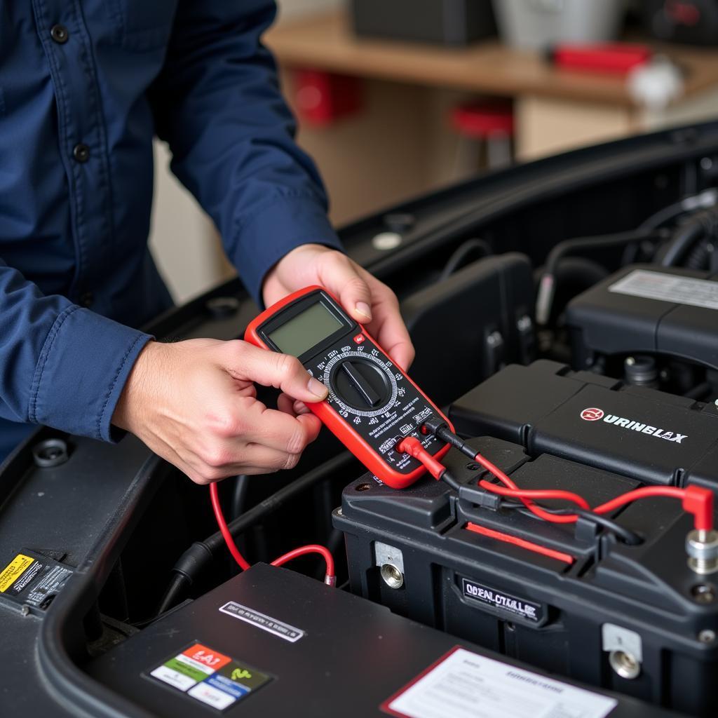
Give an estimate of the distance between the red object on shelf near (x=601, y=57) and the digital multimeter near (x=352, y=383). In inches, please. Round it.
approx. 67 inches
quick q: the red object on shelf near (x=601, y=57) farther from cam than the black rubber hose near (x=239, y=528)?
yes
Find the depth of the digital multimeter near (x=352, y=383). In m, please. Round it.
approx. 1.23 metres
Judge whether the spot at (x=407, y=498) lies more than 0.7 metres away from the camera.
yes
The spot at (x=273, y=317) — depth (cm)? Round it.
approx. 125 centimetres
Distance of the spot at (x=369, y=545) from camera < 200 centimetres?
yes
